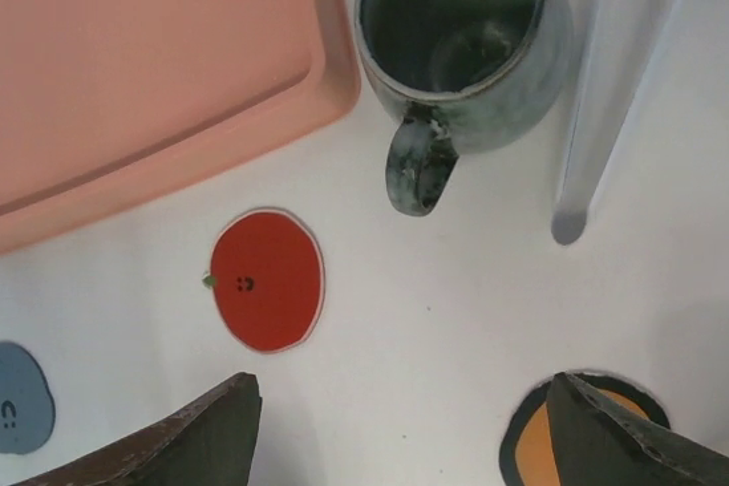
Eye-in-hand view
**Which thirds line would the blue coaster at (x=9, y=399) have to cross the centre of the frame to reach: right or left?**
Right

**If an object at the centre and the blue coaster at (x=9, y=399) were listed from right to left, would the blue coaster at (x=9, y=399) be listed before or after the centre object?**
After

